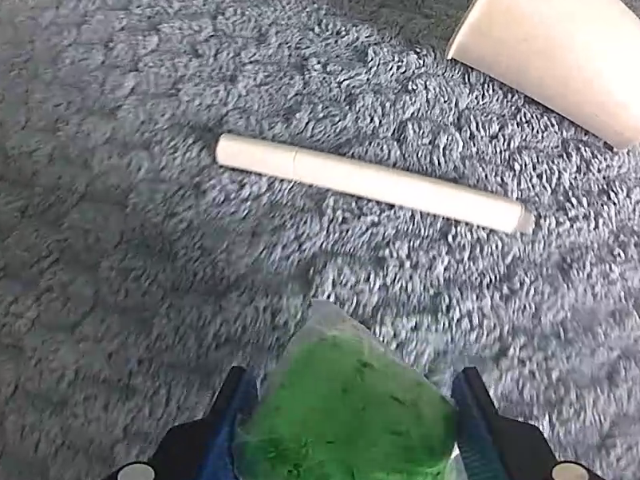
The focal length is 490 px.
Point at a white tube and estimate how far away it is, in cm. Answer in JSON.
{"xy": [373, 184], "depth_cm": 17.0}
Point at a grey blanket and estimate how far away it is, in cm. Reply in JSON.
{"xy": [33, 168], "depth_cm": 16.5}
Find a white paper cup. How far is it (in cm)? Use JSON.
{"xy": [568, 37], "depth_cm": 15.3}
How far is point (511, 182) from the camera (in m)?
0.18
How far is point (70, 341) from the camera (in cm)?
14.7
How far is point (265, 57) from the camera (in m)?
0.19
